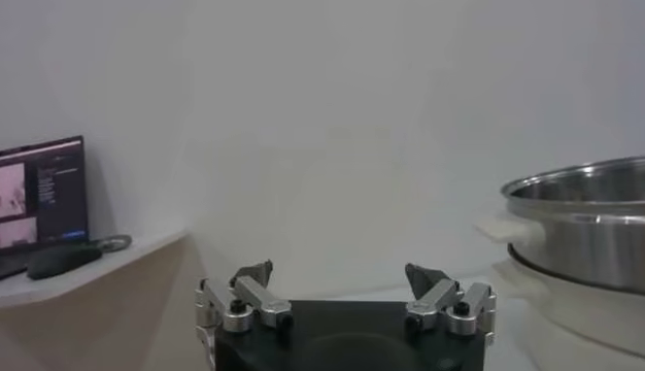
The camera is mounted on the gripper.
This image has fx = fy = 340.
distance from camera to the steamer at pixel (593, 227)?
Somewhere near 27.5cm.
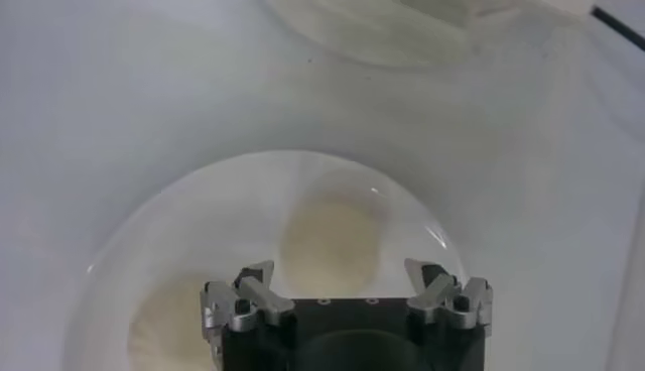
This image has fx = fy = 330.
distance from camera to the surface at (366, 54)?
Somewhere near 28.1cm.
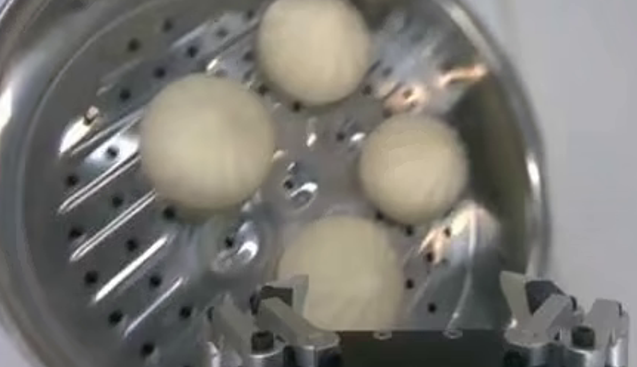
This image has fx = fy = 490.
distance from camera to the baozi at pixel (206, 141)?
Somewhere near 26.0cm.
